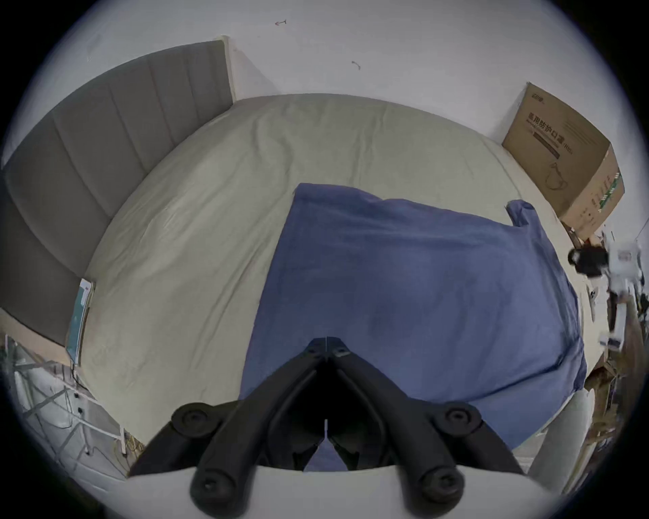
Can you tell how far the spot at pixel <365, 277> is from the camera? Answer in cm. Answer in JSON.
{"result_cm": 21.1}
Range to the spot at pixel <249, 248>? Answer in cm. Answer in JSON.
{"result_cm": 22.5}
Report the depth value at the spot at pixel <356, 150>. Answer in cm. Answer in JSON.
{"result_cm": 35.2}
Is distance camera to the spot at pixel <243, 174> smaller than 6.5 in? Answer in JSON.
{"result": false}
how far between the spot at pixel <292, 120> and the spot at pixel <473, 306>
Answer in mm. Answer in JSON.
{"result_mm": 589}
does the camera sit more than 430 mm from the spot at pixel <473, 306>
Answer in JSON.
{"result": false}
